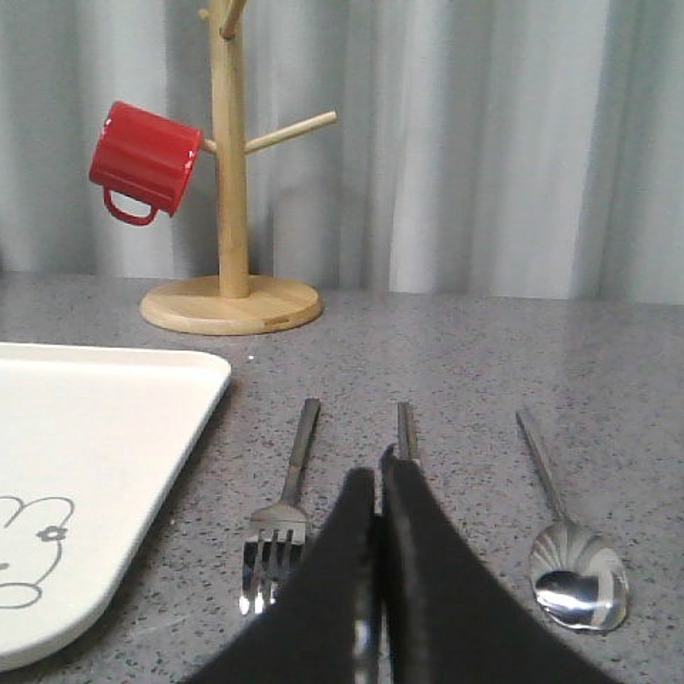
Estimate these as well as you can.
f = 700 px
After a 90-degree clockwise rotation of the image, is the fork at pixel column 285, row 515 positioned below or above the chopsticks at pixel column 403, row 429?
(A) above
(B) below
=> A
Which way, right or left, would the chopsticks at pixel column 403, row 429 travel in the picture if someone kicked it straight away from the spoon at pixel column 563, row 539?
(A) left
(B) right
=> A
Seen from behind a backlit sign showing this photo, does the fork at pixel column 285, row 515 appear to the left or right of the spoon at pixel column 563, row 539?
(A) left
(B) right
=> B
